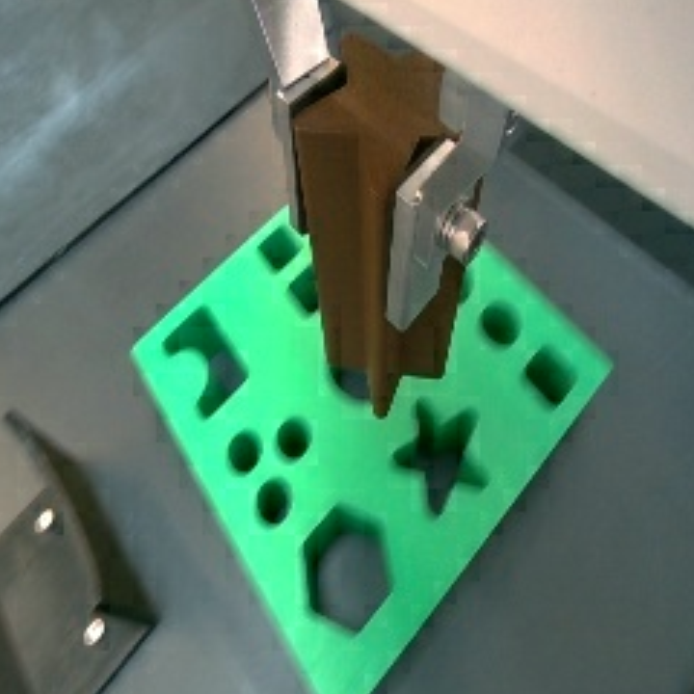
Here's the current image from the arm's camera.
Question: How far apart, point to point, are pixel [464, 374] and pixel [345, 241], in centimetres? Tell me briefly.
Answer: The direct distance between pixel [464, 374] and pixel [345, 241] works out to 17.3 centimetres.

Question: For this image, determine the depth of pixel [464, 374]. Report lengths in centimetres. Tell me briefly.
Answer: In camera coordinates, pixel [464, 374] has a depth of 29.7 centimetres.

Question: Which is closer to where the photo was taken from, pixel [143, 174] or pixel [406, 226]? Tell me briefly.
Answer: Of the two, pixel [143, 174] and pixel [406, 226], the one nearest the camera is pixel [406, 226].

